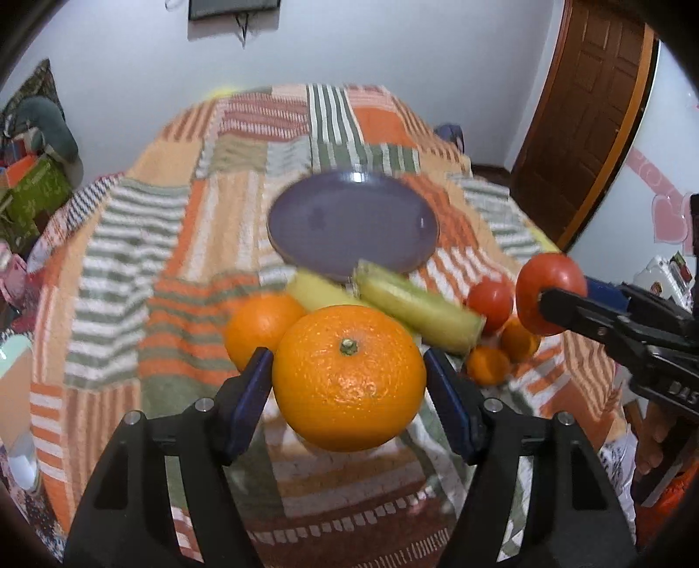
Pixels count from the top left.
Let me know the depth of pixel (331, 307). Roughly 114 millimetres
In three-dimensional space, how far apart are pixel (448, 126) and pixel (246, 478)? Roughly 1636 millimetres
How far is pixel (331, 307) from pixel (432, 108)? Roughly 1690 millimetres
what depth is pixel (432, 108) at Roughly 1330 millimetres
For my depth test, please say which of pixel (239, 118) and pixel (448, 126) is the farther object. Pixel (448, 126)
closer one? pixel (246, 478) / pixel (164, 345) Pixel (246, 478)
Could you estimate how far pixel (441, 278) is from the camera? Roughly 253 millimetres
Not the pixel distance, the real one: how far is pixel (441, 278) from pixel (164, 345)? Roughly 252 millimetres
